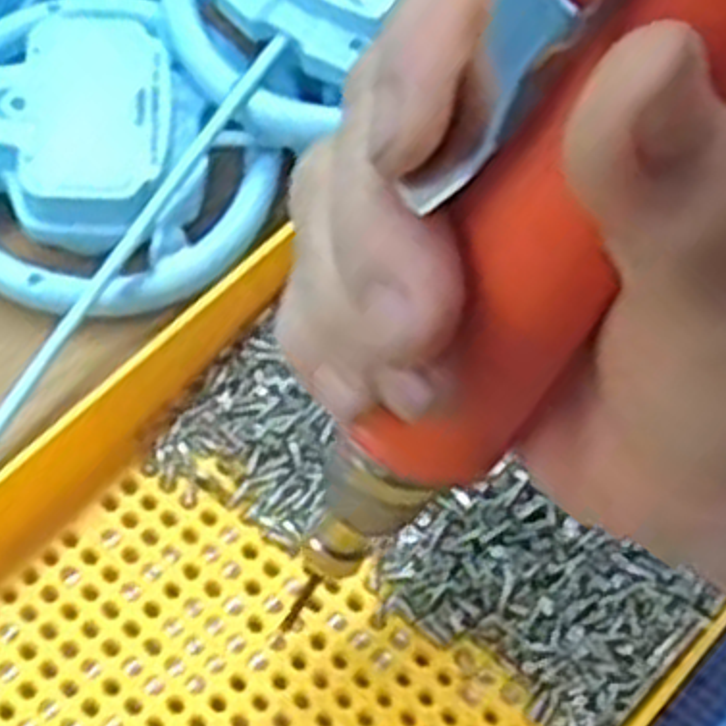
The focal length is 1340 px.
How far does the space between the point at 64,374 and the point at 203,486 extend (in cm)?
6.0

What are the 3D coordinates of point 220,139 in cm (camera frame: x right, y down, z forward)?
(-4.2, -6.4, 39.7)

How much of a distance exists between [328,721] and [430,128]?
161 millimetres

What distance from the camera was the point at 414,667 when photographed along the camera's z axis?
1.044ft

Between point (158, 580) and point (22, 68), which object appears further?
point (22, 68)

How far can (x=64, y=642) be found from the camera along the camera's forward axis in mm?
310

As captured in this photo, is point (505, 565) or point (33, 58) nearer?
point (505, 565)

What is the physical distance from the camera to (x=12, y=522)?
0.34 meters

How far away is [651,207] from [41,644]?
19.6 cm

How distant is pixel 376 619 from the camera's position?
323 mm

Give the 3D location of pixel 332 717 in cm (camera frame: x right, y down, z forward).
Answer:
(-0.7, 8.3, 30.8)

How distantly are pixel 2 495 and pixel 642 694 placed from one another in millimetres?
166

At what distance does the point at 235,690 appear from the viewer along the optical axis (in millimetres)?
309

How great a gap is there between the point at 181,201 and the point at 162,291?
0.088 ft

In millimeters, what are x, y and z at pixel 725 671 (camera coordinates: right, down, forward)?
(89, 76, 335)

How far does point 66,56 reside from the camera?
39.1 centimetres

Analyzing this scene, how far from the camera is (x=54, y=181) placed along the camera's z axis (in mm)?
373

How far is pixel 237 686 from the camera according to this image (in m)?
0.31

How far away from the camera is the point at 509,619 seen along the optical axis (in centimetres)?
32.1
